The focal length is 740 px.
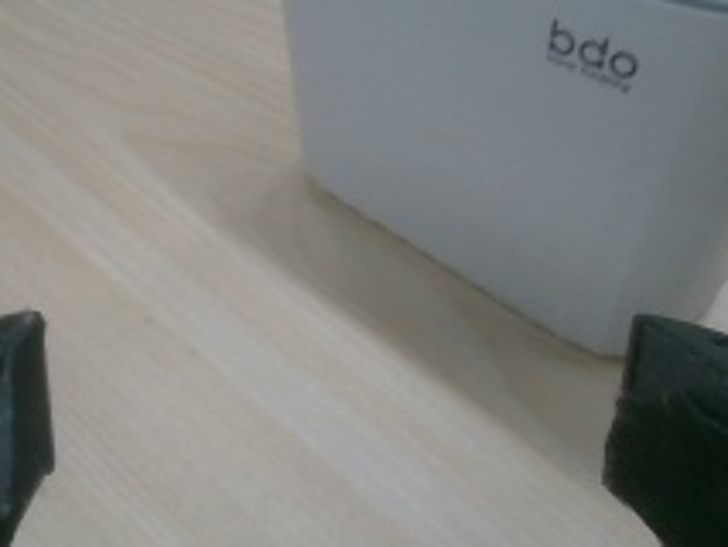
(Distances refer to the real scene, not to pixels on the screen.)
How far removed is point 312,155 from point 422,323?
0.073 meters

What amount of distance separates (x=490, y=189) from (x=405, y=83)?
3.7cm

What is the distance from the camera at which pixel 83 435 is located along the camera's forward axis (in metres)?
0.209

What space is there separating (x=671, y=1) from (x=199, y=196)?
7.01 inches

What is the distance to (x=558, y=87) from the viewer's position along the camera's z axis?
0.568ft

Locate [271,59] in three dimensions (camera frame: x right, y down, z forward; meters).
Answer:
(-0.043, -0.097, 0.340)

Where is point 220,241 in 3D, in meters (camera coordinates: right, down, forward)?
(-0.052, -0.012, 0.262)

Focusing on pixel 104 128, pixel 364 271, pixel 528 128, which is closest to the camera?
pixel 528 128

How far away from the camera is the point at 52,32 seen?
363 millimetres

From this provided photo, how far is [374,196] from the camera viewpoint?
253mm

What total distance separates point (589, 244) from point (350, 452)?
8.4 cm

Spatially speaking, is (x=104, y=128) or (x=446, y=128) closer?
(x=446, y=128)

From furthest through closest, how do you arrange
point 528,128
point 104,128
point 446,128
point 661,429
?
point 104,128
point 446,128
point 528,128
point 661,429

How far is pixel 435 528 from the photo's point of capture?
0.632 feet

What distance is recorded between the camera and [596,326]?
21.7cm

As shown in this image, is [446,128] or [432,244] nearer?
[446,128]

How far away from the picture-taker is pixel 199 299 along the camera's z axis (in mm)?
244

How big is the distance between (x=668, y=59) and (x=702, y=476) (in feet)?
0.311

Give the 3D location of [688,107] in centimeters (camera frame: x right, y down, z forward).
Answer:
(6.3, -3.3, 15.9)

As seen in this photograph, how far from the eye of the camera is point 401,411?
0.708ft

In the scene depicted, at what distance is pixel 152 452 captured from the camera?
205mm

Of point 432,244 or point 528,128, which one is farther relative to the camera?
point 432,244

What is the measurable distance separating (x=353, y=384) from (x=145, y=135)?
151 millimetres
